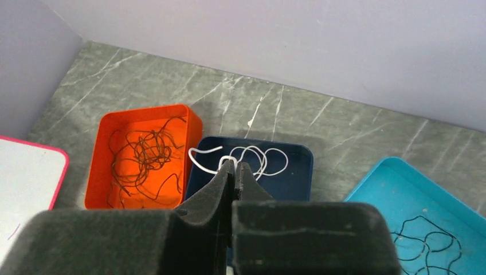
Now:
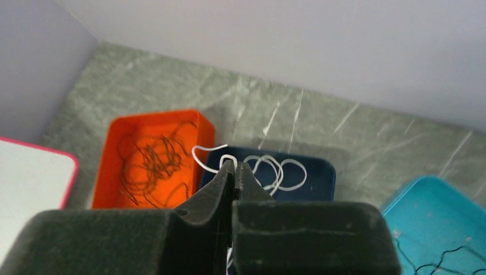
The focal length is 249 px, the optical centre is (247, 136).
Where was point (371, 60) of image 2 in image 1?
[341, 58]
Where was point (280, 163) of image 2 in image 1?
[264, 152]
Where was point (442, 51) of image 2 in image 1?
[397, 50]
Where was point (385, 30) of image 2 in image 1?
[351, 32]
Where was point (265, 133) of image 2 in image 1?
[249, 125]
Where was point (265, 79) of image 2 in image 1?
[249, 76]
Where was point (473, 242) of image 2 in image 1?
[428, 212]
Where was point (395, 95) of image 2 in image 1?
[363, 89]
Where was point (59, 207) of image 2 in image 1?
[51, 203]
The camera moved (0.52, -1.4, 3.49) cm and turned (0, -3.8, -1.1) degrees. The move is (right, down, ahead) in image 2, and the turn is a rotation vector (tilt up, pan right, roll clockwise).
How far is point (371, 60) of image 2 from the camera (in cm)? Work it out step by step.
Same point in image 1: (341, 58)
Lens distortion: small
Corrected for the turn = (341, 58) rotated by (0, 3.8, 1.1) degrees = (362, 58)
Parallax in x = 362 − 371 = -9 px, too small to triangulate
Estimated depth ≈ 30.3 cm
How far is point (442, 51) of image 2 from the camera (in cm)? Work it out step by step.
Same point in image 1: (397, 50)
Lens distortion: small
Corrected for the turn = (397, 50) rotated by (0, 3.8, 1.1) degrees = (422, 49)
Parallax in x = 422 − 442 = -20 px
Pixels from centre = 422 − 247 = 175 px
Depth = (focal length × move right − pixels from centre × move ahead) / parallax = (249 × 0.52 − 175 × 3.49) / (-20) = (129.48 − 610.75) / (-20) = -481.27 / (-20) = 24.1 cm
